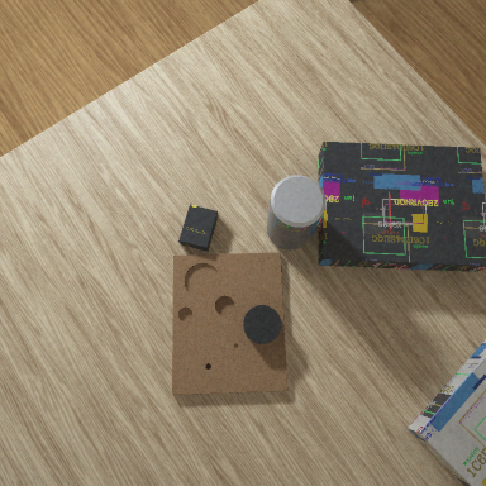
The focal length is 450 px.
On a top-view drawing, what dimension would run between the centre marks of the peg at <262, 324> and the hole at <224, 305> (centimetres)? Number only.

5.7

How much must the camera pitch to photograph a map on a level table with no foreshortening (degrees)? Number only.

14

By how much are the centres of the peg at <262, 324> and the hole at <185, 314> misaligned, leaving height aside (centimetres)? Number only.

10.5

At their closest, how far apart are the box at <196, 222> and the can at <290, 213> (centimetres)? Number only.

7.1

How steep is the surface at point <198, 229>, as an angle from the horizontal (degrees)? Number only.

0

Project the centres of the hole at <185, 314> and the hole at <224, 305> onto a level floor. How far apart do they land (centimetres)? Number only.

5.4

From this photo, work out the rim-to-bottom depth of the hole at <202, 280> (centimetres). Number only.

0.4

